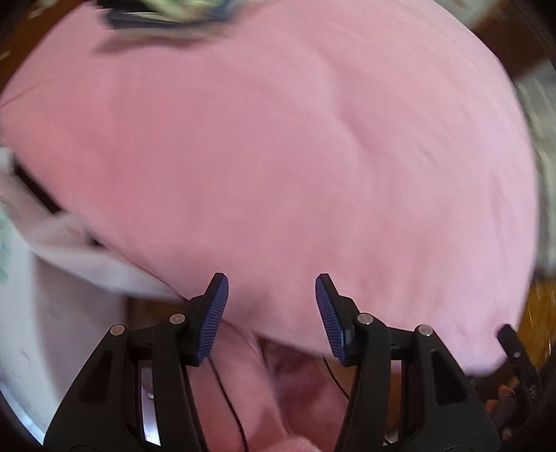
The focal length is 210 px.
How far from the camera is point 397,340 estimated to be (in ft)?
0.202

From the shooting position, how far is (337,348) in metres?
0.068

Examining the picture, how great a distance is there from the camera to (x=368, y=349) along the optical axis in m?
0.054

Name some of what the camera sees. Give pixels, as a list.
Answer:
- pink bed [278, 156]

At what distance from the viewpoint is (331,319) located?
8.0cm

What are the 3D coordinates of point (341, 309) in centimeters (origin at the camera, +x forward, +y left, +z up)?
(7.8, -2.7, -3.5)

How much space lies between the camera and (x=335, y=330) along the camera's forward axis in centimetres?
7.4

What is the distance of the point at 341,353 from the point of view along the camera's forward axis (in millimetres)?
63

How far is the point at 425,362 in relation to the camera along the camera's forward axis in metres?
0.045

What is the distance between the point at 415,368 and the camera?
0.047 m
